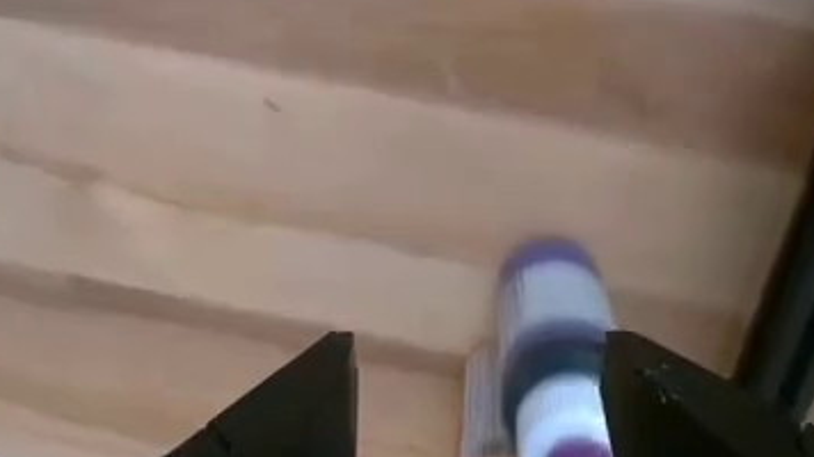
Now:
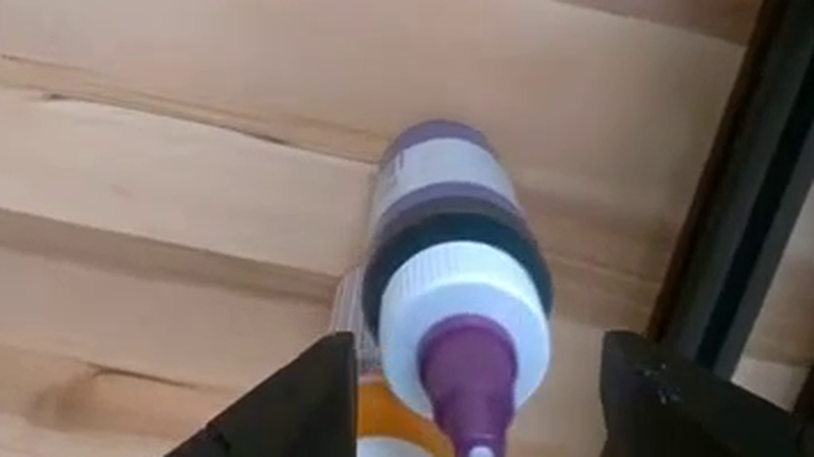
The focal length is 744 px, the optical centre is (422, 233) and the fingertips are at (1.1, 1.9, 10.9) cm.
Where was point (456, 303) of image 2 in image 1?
[575, 427]
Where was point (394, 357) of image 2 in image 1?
out of view
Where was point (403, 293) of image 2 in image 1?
[534, 407]
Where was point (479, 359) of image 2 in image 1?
out of view
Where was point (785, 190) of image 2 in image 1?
out of view
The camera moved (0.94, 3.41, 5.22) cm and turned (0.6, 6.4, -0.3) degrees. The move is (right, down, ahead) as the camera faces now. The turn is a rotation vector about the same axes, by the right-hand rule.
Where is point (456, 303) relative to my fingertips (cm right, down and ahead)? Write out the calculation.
Same point in image 1: (575, 427)
Lens distortion: small
Corrected for the turn = (575, 427) rotated by (-0.6, -6.4, 0.3) degrees = (489, 433)
Disparity in y = 433 - 303 = 130 px
Pixels from centre = 433 - 233 = 200 px
Depth = (focal length · move down - pixels from centre · move ahead) / disparity = (744 · 3.41 - 200 · 5.22) / 130 = (2537.04 - 1044) / 130 = 1493.04 / 130 = 11.5 cm
Right of the camera = (x - centre x) · depth / focal length = (456 - 422) · 11.5 / 744 = 0.5 cm
Down from the camera = (y - centre y) · depth / focal length = (303 - 233) · 11.5 / 744 = 1.1 cm
From the fingertips = (right, down, depth) - fingertips = (0.5, 1.1, 11.5) - (1.1, 1.9, 10.9) = (-0.6, -0.8, 0.6) cm
Is that point where the fingertips would close? maybe
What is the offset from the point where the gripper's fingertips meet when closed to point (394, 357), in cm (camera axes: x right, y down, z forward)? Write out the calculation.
Same point in image 1: out of view, so can't triangulate
Estimated depth ≈ 11.4 cm
Right of the camera = (x - centre x) · depth / focal length = (394 - 422) · 11.4 / 744 = -0.4 cm
Down from the camera = (y - centre y) · depth / focal length = (357 - 233) · 11.4 / 744 = 1.9 cm
From the fingertips = (right, down, depth) - fingertips = (-0.4, 1.9, 11.4) - (1.1, 1.9, 10.9) = (-1.5, 0.0, 0.5) cm
Is that point where the fingertips would close? yes
